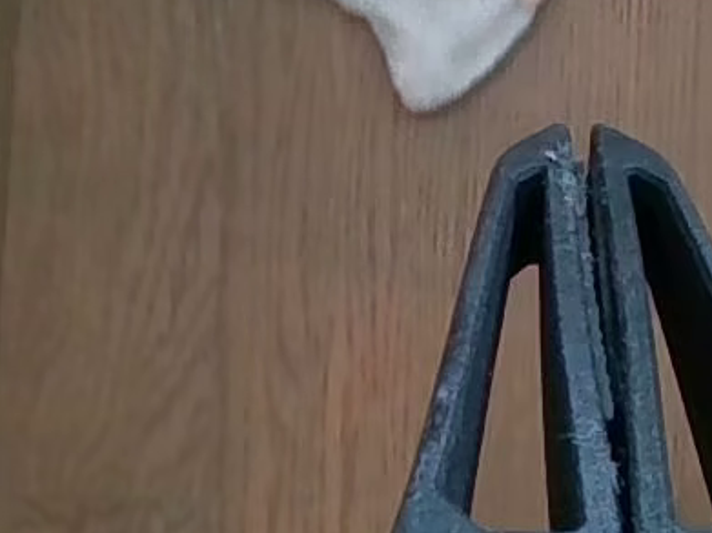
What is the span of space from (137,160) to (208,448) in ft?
0.518

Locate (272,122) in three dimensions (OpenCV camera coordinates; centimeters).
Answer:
(-4.4, -7.7, 64.9)

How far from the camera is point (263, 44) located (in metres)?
0.652

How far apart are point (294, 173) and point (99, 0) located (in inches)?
5.56

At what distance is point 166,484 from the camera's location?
0.645 meters

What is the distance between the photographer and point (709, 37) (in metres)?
0.632

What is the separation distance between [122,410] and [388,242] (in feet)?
0.542

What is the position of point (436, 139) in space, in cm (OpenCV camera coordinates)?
(4.4, -6.9, 64.4)

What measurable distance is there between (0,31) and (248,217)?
0.160 metres

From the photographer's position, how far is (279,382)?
643 mm

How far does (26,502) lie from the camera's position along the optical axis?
648 mm

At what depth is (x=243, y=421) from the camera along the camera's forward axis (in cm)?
64.4

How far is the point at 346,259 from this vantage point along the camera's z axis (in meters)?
0.644

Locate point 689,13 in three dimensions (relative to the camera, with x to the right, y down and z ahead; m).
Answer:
(0.181, -0.138, 0.634)

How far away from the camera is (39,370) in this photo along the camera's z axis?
650 millimetres

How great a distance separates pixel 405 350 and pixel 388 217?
2.82 inches

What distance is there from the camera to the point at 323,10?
65.0 cm
